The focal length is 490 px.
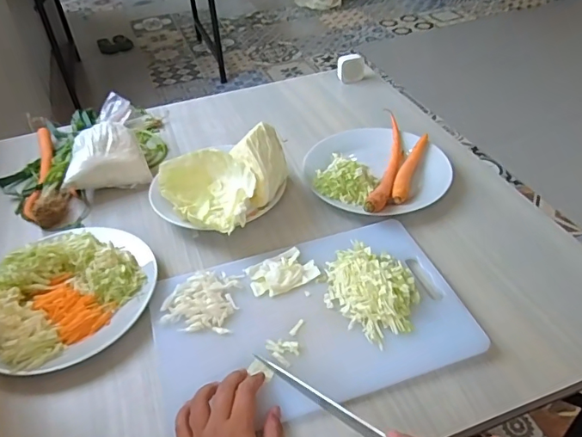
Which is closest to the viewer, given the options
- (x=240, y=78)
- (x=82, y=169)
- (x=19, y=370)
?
(x=19, y=370)

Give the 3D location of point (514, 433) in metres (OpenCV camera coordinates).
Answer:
(0.531, 0.511, 1.160)

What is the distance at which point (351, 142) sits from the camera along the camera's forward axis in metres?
0.834

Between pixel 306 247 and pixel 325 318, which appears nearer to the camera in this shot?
pixel 325 318

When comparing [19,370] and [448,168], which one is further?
[448,168]

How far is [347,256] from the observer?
2.023 ft

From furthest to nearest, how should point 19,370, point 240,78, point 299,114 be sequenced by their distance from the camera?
point 240,78 > point 299,114 > point 19,370

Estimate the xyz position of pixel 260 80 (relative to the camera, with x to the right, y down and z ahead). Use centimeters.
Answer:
(-17.3, -77.2, 273.0)

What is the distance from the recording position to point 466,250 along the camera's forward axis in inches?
26.11

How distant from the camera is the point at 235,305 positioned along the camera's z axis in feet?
1.923

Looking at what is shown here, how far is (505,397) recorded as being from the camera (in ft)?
1.633

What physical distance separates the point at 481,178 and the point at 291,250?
34.4 centimetres

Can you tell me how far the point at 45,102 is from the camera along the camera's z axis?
234.8 centimetres

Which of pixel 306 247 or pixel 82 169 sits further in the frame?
pixel 82 169

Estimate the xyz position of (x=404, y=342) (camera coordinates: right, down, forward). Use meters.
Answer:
(0.126, 0.138, 0.543)

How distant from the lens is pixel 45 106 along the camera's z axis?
2342 millimetres

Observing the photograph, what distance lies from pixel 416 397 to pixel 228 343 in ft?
0.688

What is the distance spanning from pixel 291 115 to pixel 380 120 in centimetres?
17.1

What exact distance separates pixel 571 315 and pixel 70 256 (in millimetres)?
612

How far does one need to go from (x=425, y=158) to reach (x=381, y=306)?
0.321 meters

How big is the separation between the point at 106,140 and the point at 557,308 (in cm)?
67.7

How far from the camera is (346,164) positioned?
0.721 metres

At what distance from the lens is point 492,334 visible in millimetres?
548
